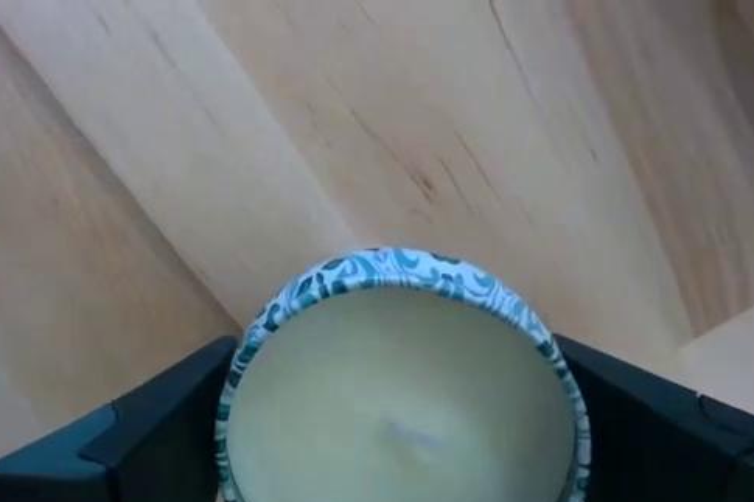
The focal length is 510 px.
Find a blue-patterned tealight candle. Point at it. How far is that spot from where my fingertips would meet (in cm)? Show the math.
Where the fingertips would meet: pixel (400, 365), depth: about 10.9 cm
Blue-patterned tealight candle: pixel (404, 421), depth: about 8.6 cm
Forward = object depth - fingertip depth = 8.6 - 10.9 = -2.3 cm
Right of the fingertips: about -0.1 cm
Down from the fingertips: about 0.6 cm
Distance = sqrt(forward^2 + right^2 + down^2) = sqrt((-2.3)^2 + (-0.1)^2 + 0.6^2) = 2.4 cm
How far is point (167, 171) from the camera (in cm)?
10.9
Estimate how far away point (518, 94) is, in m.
0.103
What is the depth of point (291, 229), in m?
0.109
